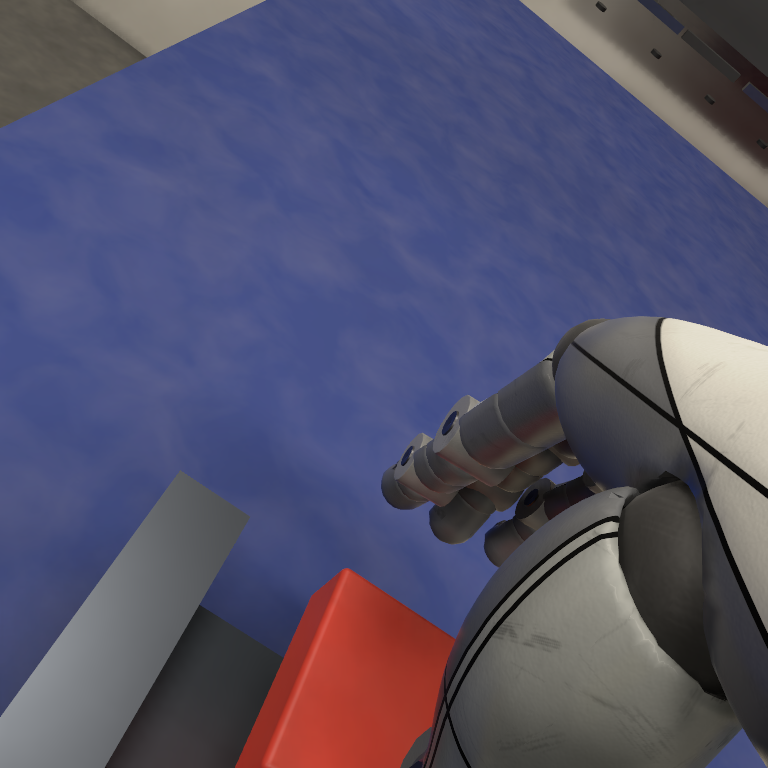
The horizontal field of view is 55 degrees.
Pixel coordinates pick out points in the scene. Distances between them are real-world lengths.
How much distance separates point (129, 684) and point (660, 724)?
0.175 meters

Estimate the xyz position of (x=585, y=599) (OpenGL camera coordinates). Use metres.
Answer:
(0.022, -0.024, -0.082)

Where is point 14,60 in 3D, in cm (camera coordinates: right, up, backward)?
(-88.5, 77.4, -176.4)

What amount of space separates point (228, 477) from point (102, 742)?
0.560 ft

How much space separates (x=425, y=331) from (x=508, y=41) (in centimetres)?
69.4

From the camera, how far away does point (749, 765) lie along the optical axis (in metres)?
0.441

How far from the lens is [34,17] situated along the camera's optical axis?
6.239ft

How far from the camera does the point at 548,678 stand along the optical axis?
0.083 m

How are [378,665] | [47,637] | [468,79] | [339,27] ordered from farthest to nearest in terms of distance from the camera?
[468,79]
[339,27]
[47,637]
[378,665]

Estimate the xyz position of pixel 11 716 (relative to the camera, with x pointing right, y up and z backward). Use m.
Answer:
(-0.097, -0.087, -0.192)

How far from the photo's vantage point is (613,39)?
5.606 feet

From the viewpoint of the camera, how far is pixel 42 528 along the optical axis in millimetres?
300

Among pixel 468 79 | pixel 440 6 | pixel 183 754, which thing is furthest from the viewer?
pixel 440 6

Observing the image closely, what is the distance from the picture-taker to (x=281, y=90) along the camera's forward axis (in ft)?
2.011

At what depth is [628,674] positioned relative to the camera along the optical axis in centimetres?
7.9

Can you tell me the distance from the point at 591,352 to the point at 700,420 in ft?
0.115

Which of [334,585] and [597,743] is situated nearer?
[597,743]

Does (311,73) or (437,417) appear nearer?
(437,417)

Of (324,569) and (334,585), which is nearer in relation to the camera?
(334,585)

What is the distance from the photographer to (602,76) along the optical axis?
1201 millimetres

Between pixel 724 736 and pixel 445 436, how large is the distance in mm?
106

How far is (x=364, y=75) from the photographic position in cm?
71.7

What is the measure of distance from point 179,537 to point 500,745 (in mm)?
180
